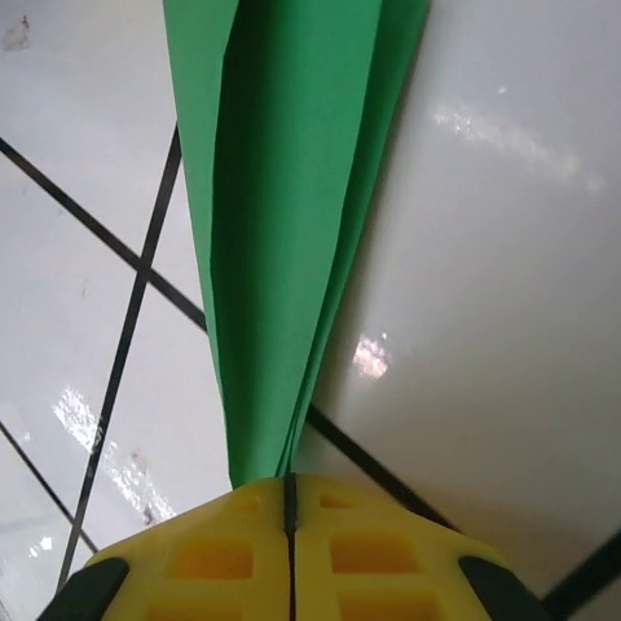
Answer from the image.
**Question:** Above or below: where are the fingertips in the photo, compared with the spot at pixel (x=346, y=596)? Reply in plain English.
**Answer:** In the photo, the fingertips are above the spot at pixel (x=346, y=596).

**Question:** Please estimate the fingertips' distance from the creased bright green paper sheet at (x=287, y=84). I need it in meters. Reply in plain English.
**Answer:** The separation between the fingertips and the creased bright green paper sheet at (x=287, y=84) measures 0.072 meters.

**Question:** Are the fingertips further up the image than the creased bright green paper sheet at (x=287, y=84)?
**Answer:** No.

